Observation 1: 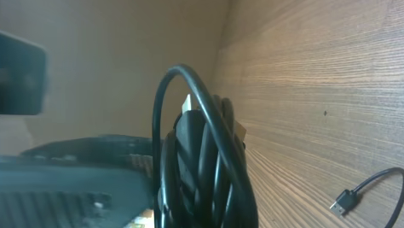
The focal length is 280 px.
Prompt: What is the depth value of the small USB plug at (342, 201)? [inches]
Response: 10.3

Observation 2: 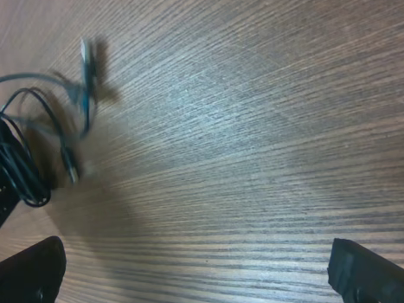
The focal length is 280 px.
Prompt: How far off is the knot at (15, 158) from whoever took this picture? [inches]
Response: 10.8

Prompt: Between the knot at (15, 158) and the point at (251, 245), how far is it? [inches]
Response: 9.7

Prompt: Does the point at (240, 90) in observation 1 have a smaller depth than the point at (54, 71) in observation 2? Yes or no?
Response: No.

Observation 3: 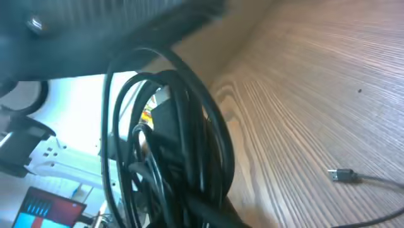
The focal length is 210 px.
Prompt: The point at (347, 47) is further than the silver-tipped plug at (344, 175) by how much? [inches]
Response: 3.7

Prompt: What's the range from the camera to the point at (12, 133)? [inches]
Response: 13.5

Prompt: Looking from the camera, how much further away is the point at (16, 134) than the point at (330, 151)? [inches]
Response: 2.5

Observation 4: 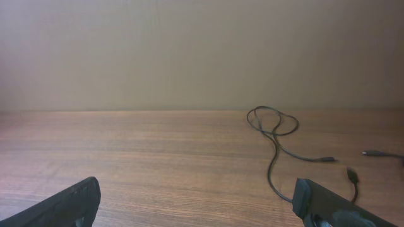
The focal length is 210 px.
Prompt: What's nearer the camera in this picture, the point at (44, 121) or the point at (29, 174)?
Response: point at (29, 174)

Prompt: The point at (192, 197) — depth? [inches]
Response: 13.0

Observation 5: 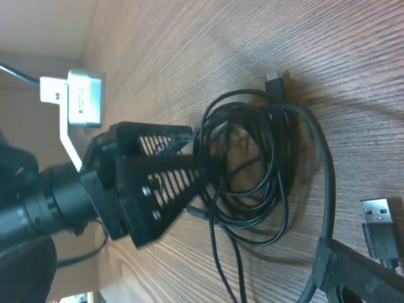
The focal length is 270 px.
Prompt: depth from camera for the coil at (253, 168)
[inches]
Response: 8.8

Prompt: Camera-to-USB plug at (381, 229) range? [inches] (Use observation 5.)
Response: 5.6

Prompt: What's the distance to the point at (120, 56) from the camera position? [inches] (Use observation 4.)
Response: 24.7

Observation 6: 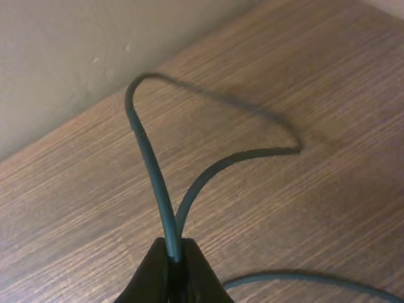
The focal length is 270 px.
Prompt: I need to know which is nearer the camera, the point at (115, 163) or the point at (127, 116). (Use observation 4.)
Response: point at (115, 163)

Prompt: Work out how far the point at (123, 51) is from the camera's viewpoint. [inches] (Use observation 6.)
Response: 10.3

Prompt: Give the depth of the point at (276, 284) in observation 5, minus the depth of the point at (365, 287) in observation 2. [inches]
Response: 5.3

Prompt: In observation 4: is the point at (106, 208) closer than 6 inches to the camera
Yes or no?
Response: No.

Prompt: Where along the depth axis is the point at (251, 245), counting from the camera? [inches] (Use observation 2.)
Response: 6.2

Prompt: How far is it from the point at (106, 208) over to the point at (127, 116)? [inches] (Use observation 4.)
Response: 14.4

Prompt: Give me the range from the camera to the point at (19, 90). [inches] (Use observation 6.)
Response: 9.0

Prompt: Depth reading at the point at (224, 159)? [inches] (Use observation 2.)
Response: 6.2

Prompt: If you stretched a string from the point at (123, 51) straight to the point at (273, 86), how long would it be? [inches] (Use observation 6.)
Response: 5.8

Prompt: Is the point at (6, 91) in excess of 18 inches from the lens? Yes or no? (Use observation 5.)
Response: Yes.

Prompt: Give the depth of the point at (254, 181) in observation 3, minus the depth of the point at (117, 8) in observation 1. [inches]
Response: -16.2

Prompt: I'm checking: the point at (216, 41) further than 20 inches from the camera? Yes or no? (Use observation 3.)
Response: Yes.

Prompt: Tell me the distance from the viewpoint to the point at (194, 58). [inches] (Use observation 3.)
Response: 31.8

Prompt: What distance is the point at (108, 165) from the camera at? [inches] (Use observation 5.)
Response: 7.8

